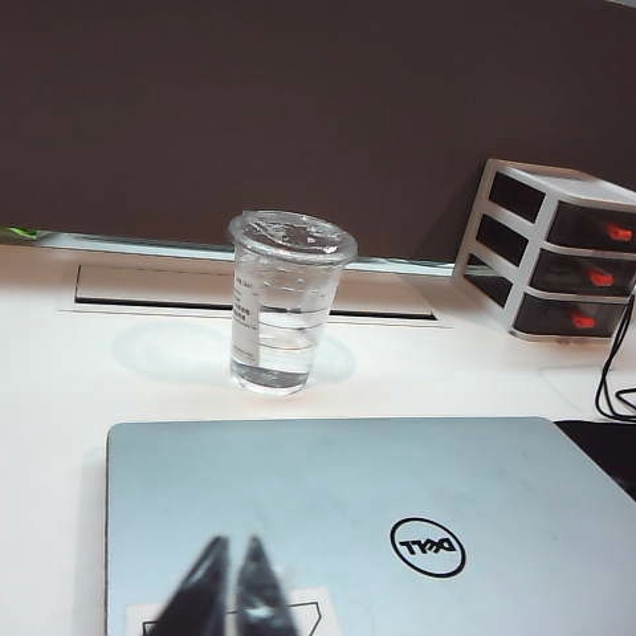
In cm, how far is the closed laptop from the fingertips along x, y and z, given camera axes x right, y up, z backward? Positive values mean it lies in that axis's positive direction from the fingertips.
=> (6.0, -7.5, -22.7)
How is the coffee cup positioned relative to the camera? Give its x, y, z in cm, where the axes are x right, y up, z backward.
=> (-0.6, 1.1, -42.1)
